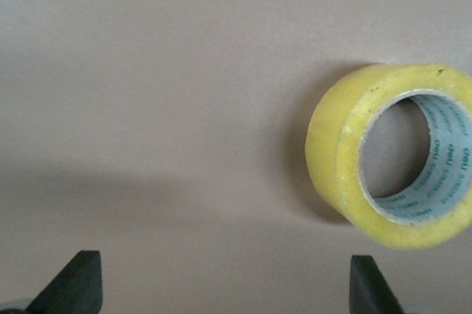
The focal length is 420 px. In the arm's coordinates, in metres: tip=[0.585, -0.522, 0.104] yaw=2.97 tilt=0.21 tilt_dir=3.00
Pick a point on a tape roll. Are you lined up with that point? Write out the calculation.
Tape roll: pixel (451, 190)
Spot straight below the gripper: (203, 205)
Offset right in the image ~ 0.146 m
Offset up in the image ~ 0.009 m
Image right, in the arm's axes = (cos(yaw), sin(yaw)) = (cos(2.97), sin(2.97)) = (-0.985, 0.171)
Image up, in the arm's axes = (-sin(yaw), cos(yaw)) = (-0.171, -0.985)
Move = offset right * image right + offset up * image up = 0.146 * (-0.985, 0.171) + 0.009 * (-0.171, -0.985) = (-0.145, 0.016) m
Target = tip + move = (0.585, -0.522) + (-0.145, 0.016) = (0.440, -0.506) m
Distance to move = sqrt((-0.145)**2 + 0.016**2) = 0.146 m
Lined up (within 0.02 m)? 0.146 >= 0.02, so no
